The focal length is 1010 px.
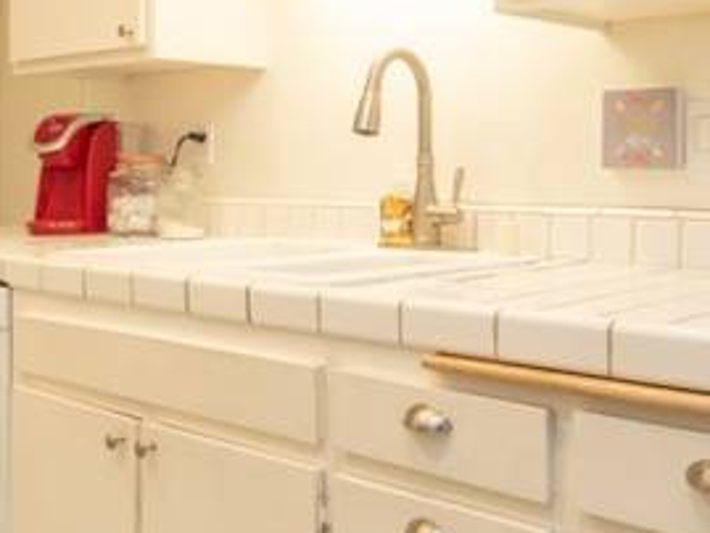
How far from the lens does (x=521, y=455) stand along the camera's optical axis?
1.20 metres

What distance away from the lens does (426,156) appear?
2095 millimetres

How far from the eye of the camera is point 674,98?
1.70 m

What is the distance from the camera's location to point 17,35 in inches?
113

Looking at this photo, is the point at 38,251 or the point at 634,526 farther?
the point at 38,251

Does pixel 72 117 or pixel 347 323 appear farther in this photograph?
pixel 72 117

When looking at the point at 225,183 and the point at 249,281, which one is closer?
the point at 249,281

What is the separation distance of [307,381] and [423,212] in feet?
2.30

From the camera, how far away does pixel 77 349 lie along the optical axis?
194 centimetres

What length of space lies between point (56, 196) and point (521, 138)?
4.57 feet

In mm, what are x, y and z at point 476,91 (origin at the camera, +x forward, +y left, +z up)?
(2072, -257, 367)

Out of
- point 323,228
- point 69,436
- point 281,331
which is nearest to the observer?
point 281,331

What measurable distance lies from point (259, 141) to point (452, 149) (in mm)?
685

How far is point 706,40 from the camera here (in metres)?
1.66

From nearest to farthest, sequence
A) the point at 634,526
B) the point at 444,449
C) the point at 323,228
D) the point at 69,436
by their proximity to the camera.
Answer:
the point at 634,526
the point at 444,449
the point at 69,436
the point at 323,228

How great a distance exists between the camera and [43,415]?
204cm

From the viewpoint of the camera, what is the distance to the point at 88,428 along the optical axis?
1919 millimetres

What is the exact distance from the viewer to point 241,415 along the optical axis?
1.60 metres

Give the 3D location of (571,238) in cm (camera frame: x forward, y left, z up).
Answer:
(188, -41, 5)

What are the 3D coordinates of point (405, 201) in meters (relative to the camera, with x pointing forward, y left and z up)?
(2.15, -0.11, 0.14)

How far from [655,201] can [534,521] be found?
0.76m

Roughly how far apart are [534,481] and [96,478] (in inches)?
38.0

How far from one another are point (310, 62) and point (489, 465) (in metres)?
1.47
